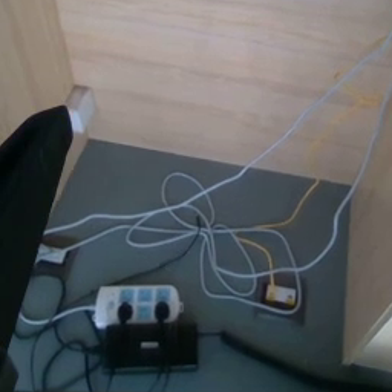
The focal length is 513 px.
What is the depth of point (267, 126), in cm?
123.9
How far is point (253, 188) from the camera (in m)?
1.326
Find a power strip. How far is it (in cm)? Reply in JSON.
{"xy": [144, 306], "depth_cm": 111.8}
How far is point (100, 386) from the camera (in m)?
1.047
